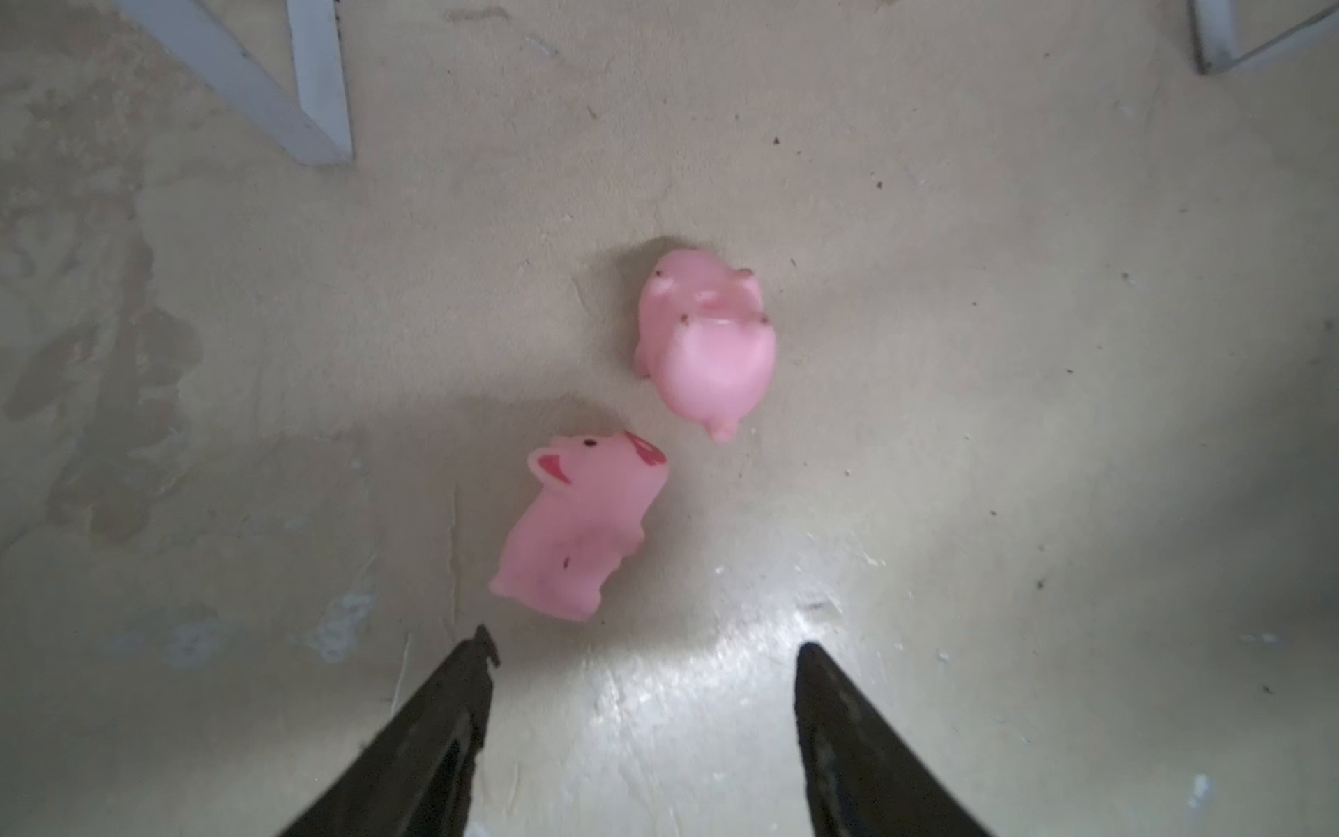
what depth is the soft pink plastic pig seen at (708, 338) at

~10.0 cm

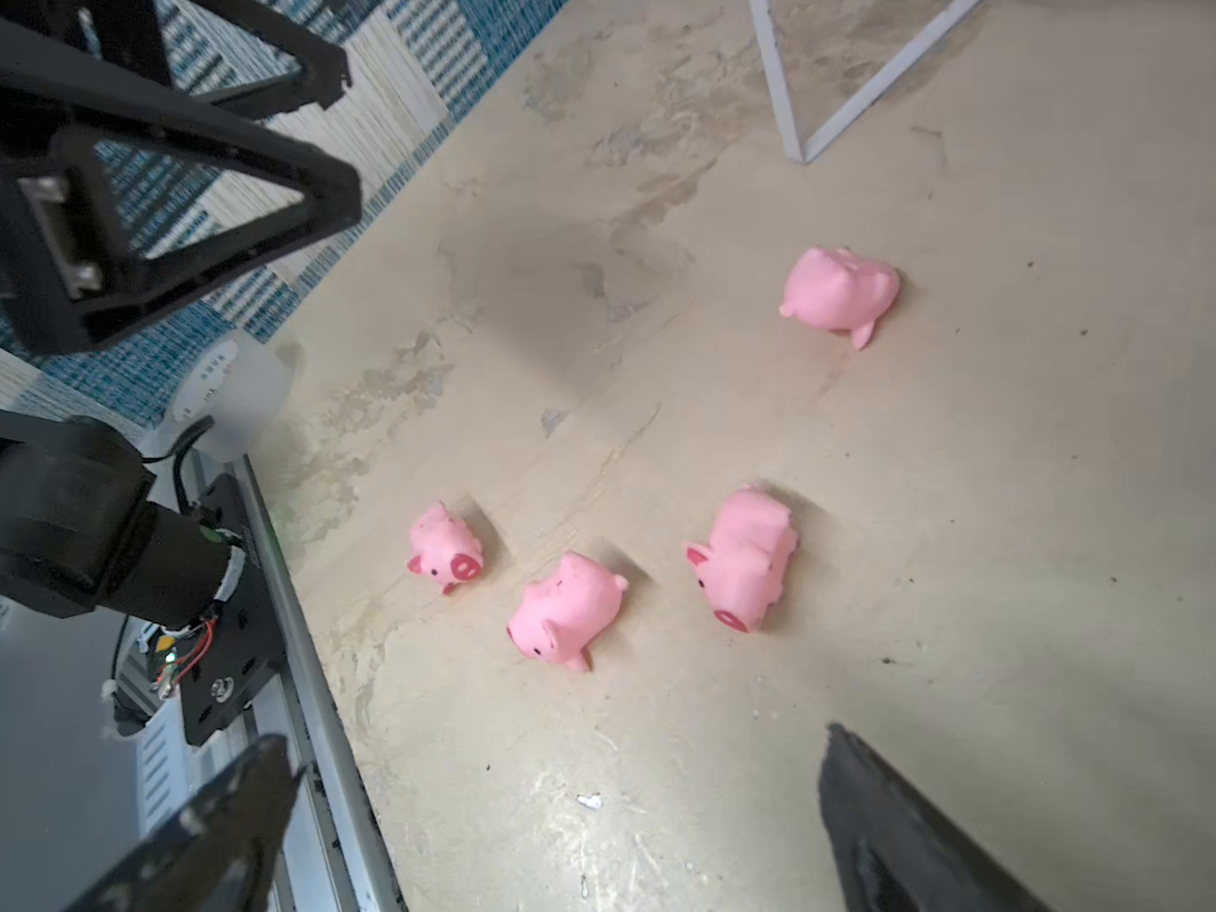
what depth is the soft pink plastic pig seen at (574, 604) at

~21.8 cm

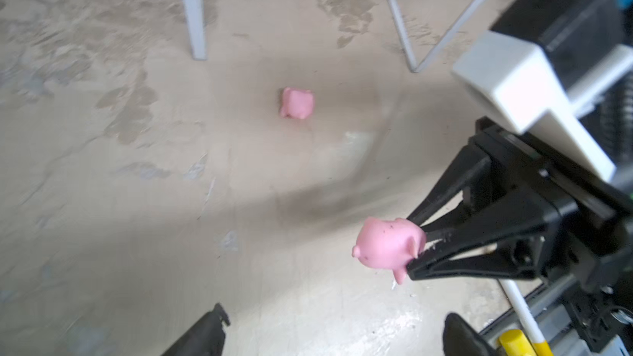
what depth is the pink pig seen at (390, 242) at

~15.6 cm

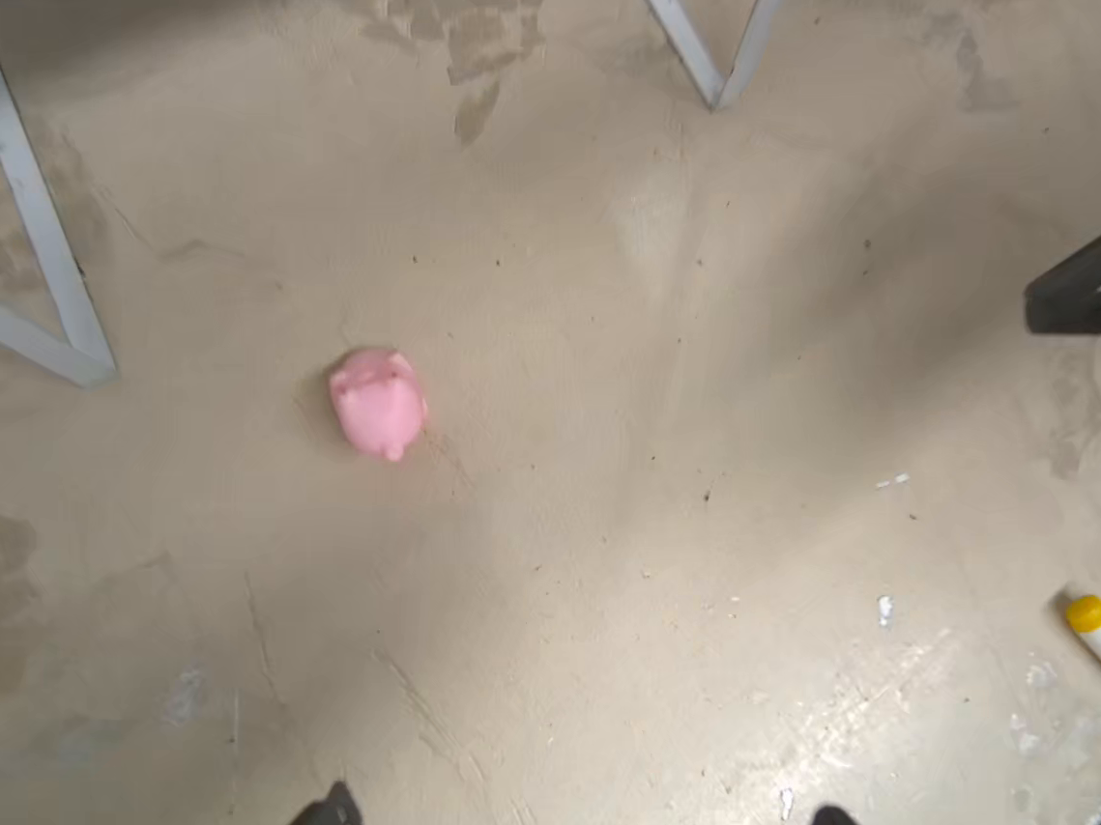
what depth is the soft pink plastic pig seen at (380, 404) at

~22.2 cm

